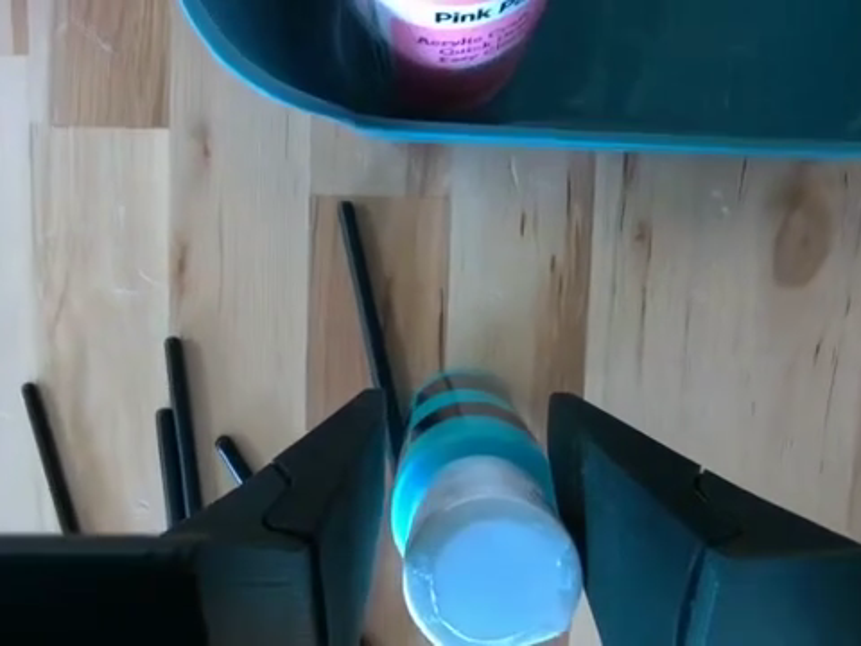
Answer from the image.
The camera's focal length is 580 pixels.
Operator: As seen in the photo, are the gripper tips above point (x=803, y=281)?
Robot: no
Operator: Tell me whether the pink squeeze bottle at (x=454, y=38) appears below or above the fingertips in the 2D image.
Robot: above
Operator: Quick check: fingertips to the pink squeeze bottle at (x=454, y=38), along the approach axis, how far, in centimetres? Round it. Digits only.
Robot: 3
